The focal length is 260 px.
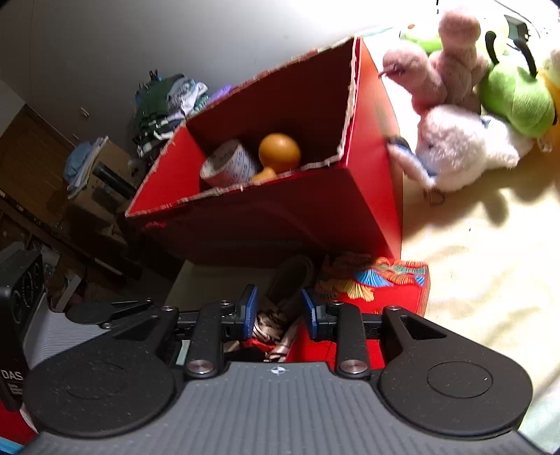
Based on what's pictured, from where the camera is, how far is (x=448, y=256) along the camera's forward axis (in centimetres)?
18.5

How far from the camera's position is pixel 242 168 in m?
0.372

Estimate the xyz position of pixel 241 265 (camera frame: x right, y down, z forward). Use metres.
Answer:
(-0.046, 0.048, 0.314)

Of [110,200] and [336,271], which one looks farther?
[110,200]

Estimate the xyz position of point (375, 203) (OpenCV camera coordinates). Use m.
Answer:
(0.060, -0.014, 0.155)

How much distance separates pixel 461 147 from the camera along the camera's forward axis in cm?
16.2

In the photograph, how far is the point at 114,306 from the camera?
0.191 metres

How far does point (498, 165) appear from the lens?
0.159m

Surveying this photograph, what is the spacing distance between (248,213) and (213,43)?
2.689ft

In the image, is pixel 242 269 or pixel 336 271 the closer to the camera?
pixel 336 271

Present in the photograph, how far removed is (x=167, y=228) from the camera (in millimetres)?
269

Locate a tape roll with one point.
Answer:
(228,163)

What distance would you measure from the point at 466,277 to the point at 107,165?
1.417 meters

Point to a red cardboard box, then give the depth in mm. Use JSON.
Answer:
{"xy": [315, 207], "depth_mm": 160}

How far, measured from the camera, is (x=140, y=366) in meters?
0.050

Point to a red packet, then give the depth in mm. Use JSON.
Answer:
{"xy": [392, 284], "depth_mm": 162}

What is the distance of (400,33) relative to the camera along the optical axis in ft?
1.094

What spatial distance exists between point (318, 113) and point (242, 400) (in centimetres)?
33.0

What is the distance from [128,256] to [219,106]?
133.8 centimetres

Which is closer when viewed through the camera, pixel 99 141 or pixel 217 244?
pixel 217 244

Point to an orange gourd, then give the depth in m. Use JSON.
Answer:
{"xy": [279, 151], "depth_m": 0.328}
